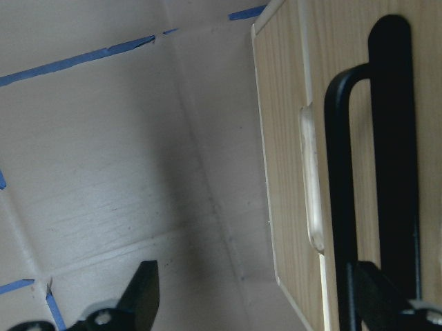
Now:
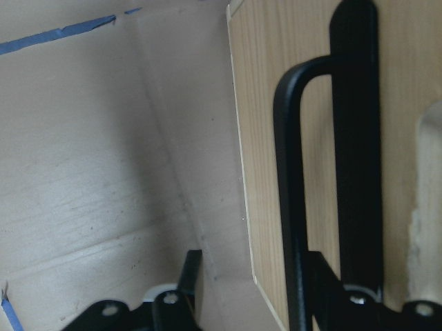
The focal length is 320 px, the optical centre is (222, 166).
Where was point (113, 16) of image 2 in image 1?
[153, 36]
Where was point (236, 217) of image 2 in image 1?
[262, 220]
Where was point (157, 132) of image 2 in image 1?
[190, 140]
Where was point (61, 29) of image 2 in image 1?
[107, 49]
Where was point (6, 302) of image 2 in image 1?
[50, 296]
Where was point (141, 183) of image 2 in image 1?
[175, 186]
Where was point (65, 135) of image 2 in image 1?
[109, 142]
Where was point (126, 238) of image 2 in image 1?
[160, 238]
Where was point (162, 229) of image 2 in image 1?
[193, 230]
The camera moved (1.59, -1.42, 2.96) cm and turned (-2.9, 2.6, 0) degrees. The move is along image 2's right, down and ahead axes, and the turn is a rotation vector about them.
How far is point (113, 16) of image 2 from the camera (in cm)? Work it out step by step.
In image 1: (153, 36)
Lens distortion: small
With the camera's turn undone = (153, 36) rotated by (2.9, -2.6, 0) degrees = (136, 15)
Disparity in x = 136 - 113 = 23 px
Pixels from centre = 136 - 222 = -86 px
Depth = (focal length · move right - pixels from centre · move ahead) / disparity = (320 · 1.59 - (-86) · 2.96) / 23 = (508.8 - (-254.56)) / 23 = 763.36 / 23 = 33.2 cm
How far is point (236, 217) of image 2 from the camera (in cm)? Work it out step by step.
In image 1: (262, 220)
Lens distortion: small
With the camera's turn undone = (262, 220) rotated by (2.9, -2.6, 0) degrees = (247, 203)
Disparity in y = 203 - 217 = -14 px
Pixels from centre = 203 - 166 = 37 px
Depth = (focal length · move down - pixels from centre · move ahead) / disparity = (320 · (-1.42) - 37 · 2.96) / (-14) = (-454.4 - 109.52) / (-14) = -563.92 / (-14) = 40.3 cm
